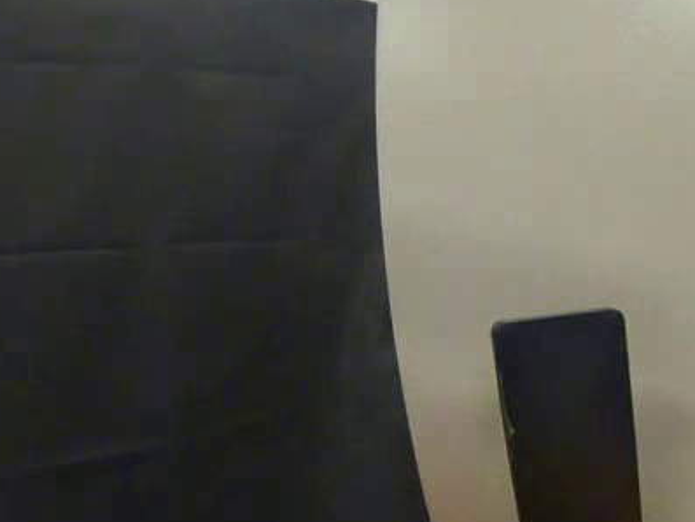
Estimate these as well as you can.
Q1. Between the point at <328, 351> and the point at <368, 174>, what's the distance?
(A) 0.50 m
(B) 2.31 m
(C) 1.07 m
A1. A

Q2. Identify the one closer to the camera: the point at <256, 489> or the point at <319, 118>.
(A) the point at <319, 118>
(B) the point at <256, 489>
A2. B

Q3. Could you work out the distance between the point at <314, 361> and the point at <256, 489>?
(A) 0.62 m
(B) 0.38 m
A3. B

